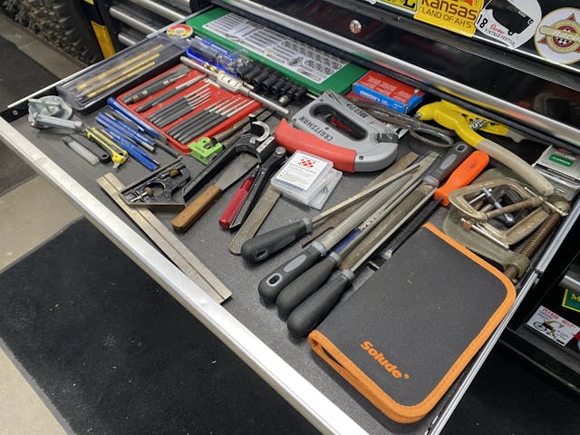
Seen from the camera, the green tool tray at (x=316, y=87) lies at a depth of 1039 mm.
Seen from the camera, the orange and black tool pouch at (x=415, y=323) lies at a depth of 739 mm.
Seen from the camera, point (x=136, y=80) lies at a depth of 1077 mm.
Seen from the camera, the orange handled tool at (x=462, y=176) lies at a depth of 887 mm.
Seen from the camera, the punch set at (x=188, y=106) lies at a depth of 1036 mm.
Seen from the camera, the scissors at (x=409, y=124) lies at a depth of 976 mm.
